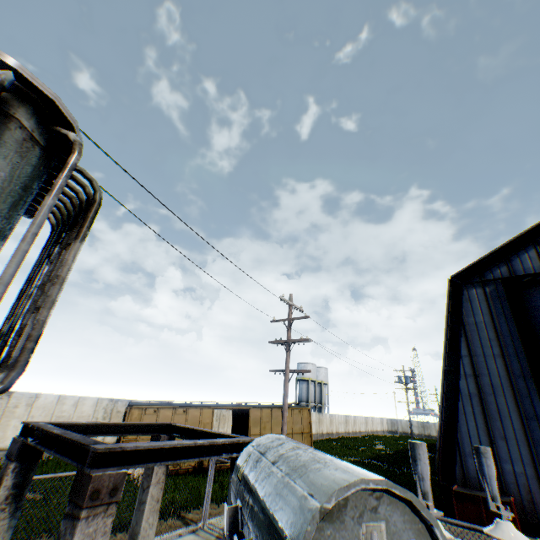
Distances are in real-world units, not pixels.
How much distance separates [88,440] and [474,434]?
16.0 metres

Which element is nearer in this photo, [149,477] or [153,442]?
[153,442]

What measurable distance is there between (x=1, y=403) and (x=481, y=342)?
2629 centimetres

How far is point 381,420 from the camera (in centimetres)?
6638

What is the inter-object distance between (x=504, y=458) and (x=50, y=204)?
17514mm

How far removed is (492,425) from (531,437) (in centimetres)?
127

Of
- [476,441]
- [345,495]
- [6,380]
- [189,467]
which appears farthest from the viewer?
[189,467]

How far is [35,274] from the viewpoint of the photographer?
141 inches

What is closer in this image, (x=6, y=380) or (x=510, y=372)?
(x=6, y=380)

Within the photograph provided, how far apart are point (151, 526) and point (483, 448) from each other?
17.4 ft

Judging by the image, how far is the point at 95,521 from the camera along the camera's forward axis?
2361mm

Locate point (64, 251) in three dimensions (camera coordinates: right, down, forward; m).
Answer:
(-2.33, -0.22, 3.06)

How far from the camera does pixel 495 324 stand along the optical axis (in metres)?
13.6

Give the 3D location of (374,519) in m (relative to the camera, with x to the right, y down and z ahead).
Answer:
(0.48, 1.15, 1.24)

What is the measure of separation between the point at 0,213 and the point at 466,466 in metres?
17.6

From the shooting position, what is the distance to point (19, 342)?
2605 millimetres

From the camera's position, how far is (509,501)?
10008 mm

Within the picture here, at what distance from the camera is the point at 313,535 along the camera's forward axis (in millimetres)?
1160

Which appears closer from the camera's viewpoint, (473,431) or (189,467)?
(473,431)

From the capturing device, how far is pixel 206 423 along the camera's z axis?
17.2 meters

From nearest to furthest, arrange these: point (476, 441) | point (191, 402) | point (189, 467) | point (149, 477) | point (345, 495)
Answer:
point (345, 495), point (149, 477), point (476, 441), point (189, 467), point (191, 402)

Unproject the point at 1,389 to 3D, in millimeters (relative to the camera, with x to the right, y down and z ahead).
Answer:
(-2261, 1004, 2271)

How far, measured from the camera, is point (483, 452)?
8.53 feet
